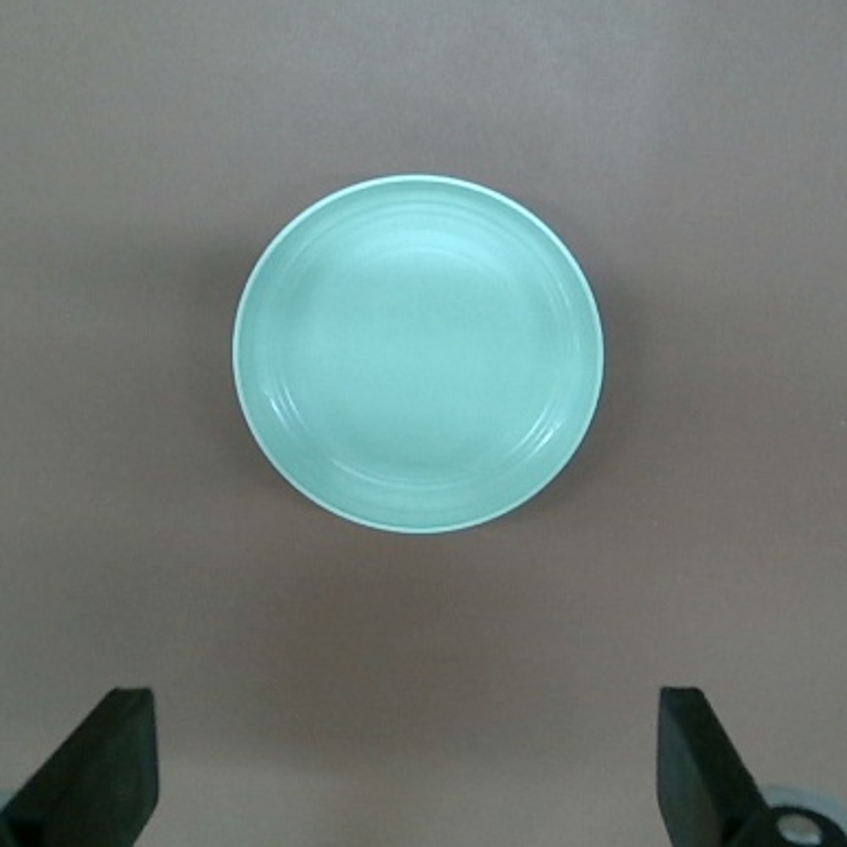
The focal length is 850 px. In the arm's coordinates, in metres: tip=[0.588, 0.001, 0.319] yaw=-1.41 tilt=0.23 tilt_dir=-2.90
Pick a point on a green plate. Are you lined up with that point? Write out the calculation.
Green plate: at (420, 332)
Where the gripper would land: (431, 319)
Error right in the picture ≈ -0.006 m
Error up in the picture ≈ -0.007 m
Picture right, in the arm's axes = (cos(yaw), sin(yaw)) = (cos(-1.41), sin(-1.41)) = (0.160, -0.987)
Picture up, in the arm's axes = (-sin(yaw), cos(yaw)) = (0.987, 0.160)
Move = error right × picture right + error up × picture up = -0.006 × (0.160, -0.987) + (-0.007) × (0.987, 0.160) = (-0.008, 0.005) m
New position = tip + move = (0.588, 0.001) + (-0.008, 0.005) = (0.580, 0.006) m
Length of the move = √((-0.008)² + 0.005²) = 0.009 m
Lined up (within 0.02 m)? 0.009 < 0.02, so yes
